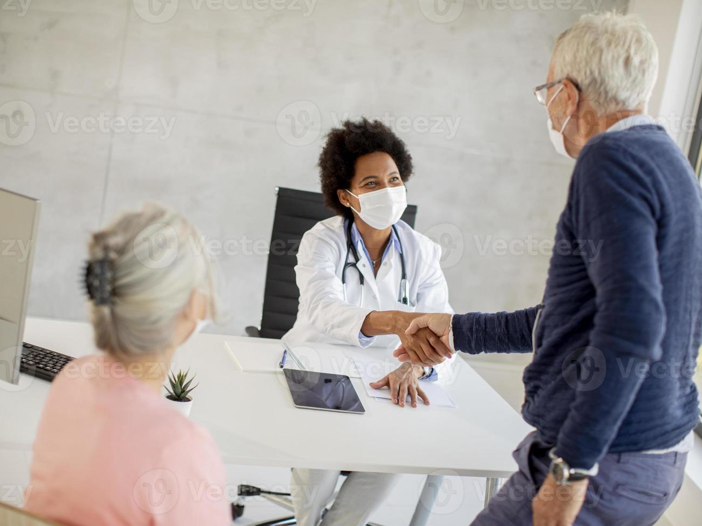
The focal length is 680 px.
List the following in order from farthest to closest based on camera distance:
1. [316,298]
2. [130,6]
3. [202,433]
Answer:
1. [130,6]
2. [316,298]
3. [202,433]

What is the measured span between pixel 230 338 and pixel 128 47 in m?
2.01

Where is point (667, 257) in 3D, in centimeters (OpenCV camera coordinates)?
(55, -1, 119)

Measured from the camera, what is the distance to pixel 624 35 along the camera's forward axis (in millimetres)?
1276

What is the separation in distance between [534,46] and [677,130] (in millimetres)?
1005

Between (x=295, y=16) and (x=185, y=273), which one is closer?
(x=185, y=273)

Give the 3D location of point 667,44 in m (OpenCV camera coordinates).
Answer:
(1.43, -0.99, 3.12)

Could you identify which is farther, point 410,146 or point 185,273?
point 410,146

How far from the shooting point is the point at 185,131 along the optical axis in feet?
11.9

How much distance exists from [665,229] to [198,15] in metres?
2.97

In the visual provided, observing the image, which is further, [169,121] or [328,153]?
[169,121]

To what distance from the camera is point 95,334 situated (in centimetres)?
105

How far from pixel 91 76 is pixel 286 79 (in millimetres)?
1009

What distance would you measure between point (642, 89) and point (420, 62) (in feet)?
8.42

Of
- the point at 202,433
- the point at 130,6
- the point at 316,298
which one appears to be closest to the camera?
the point at 202,433

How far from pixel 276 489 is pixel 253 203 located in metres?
1.62

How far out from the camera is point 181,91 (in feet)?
11.7

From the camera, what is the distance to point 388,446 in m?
1.62

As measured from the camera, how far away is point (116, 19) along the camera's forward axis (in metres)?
3.46

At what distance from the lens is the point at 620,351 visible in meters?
1.12

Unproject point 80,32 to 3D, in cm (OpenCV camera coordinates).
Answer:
(-138, -118, 345)

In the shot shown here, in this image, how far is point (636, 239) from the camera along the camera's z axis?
113 cm

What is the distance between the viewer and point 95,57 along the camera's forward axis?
137 inches
